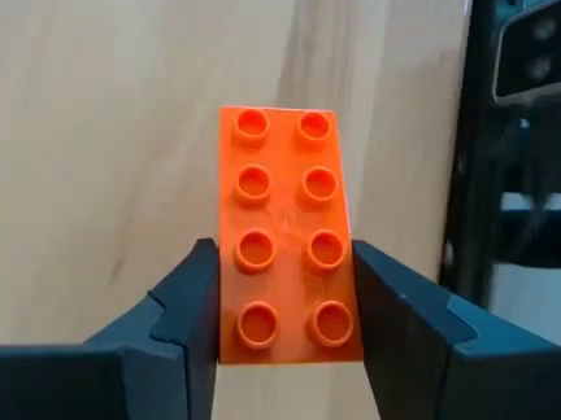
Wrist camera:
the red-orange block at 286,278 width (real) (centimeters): 3.1
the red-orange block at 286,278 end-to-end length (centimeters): 6.2
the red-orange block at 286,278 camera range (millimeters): 94
